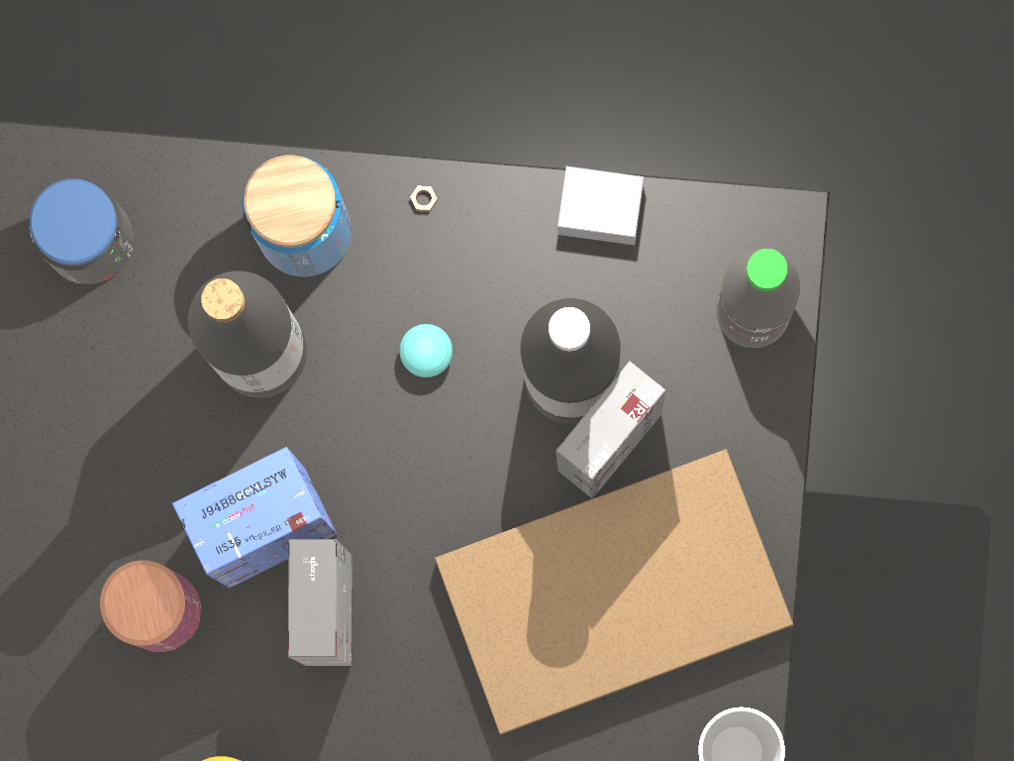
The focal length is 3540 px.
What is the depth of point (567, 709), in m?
2.829
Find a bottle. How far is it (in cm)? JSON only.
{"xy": [758, 297], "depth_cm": 268.7}
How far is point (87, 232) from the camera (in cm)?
279.0
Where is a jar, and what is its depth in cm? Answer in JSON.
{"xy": [81, 231], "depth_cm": 279.0}
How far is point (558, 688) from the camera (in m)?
2.805
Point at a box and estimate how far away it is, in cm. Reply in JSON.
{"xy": [600, 205], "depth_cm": 284.0}
